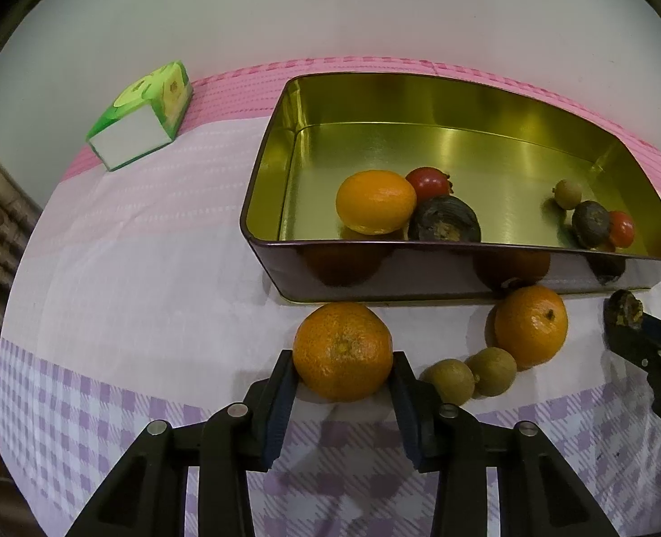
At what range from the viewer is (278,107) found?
0.146m

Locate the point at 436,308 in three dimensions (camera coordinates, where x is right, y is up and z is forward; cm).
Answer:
(5.5, -2.1, 13.7)

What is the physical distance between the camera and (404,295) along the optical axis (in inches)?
5.22

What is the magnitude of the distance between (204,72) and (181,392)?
423 mm

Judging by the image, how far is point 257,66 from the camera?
307 millimetres

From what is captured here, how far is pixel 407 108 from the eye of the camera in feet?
0.625

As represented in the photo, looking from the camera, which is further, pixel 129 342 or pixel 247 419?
pixel 129 342

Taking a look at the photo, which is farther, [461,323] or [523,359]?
[461,323]

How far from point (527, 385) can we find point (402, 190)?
12.3 centimetres

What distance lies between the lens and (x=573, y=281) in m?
0.111

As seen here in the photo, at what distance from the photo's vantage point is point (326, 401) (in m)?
0.120

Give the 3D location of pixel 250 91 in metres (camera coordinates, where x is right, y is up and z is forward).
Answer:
(-0.095, 0.209, 0.270)

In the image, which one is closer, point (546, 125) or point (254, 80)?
point (546, 125)

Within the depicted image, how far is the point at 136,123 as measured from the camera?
8.03 inches

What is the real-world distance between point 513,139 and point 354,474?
0.283m

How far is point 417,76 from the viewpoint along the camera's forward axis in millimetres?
163

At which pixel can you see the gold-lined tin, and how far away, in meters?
[430, 276], 0.114 meters

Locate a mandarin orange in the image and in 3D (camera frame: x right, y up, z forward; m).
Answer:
(343,342), at (0.004, -0.027, 0.098)

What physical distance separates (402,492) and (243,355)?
4.13 inches
